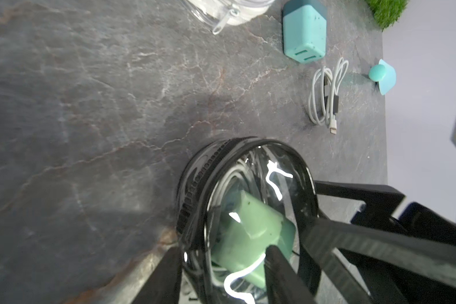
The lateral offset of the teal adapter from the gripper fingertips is 7.4 cm right.
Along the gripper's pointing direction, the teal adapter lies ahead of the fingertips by 13.8 cm.
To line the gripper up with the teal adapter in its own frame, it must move 10.8 cm up.
